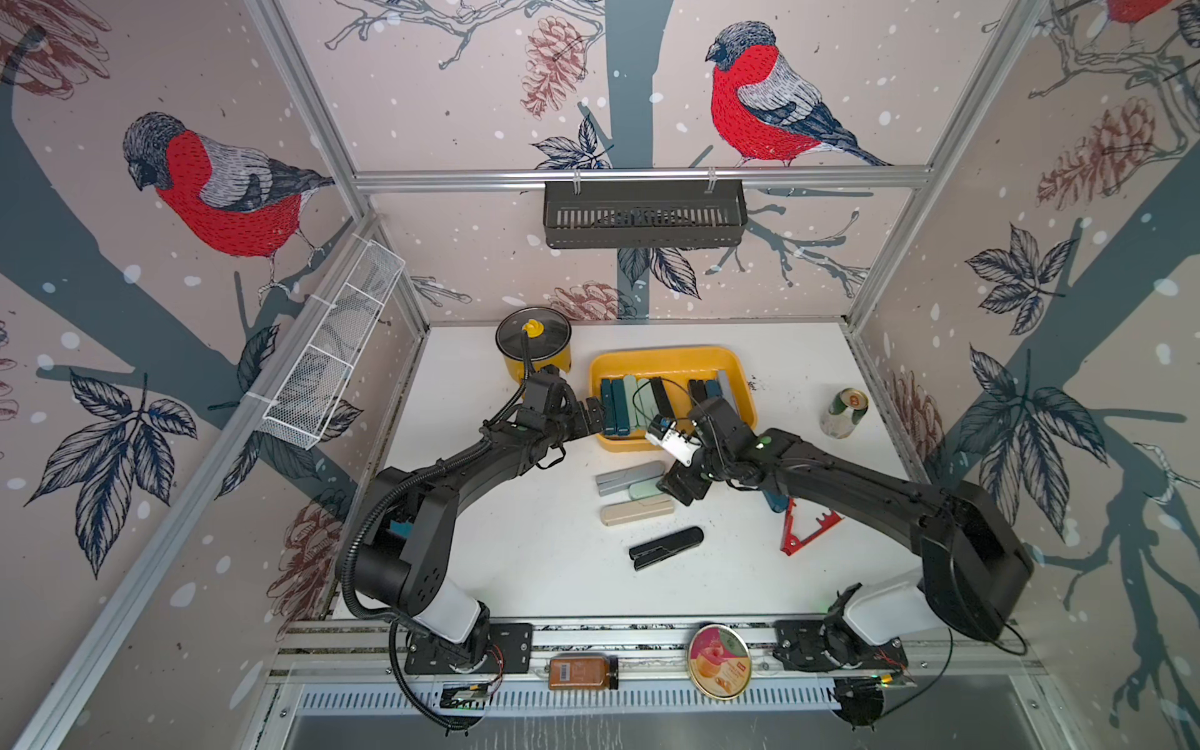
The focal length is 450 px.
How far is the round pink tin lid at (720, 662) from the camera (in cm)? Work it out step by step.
Endpoints: (687, 662), (752, 662)
Physical size ≈ 10.1 cm
Size in pixels = 752 - 687 = 65 px
Depth = focal length * physical size / size in pixels = 450 * 10.1 / 65 = 69.9 cm
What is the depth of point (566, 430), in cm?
80.4
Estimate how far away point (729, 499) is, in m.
0.916
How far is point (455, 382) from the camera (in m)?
1.114
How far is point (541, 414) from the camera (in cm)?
71.9
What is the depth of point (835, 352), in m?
1.180
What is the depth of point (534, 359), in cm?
99.3
